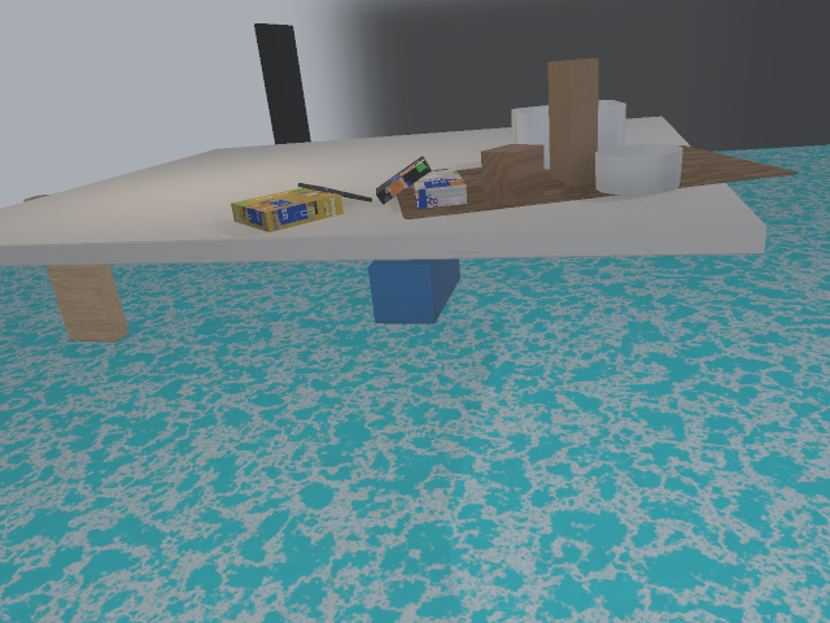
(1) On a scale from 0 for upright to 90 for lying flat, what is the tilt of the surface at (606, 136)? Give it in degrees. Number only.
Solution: 0
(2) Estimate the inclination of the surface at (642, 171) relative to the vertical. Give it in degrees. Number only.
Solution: 1
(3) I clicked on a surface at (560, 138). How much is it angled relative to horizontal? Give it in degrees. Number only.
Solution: 90
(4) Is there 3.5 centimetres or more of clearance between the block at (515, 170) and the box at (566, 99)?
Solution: yes
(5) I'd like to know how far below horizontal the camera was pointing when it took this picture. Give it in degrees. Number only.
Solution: 22
